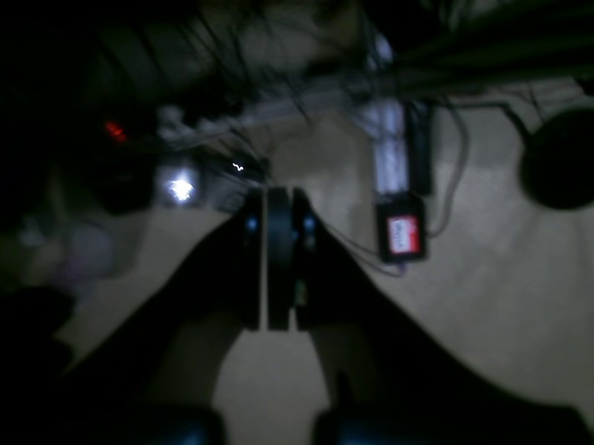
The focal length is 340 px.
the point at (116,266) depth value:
75.8 centimeters
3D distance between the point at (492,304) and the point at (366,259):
31.7 centimeters
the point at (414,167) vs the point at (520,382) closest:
the point at (414,167)
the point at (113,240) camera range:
73.6 centimeters
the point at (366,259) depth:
79.4 centimeters
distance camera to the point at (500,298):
81.3 centimeters
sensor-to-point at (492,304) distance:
81.9 centimeters
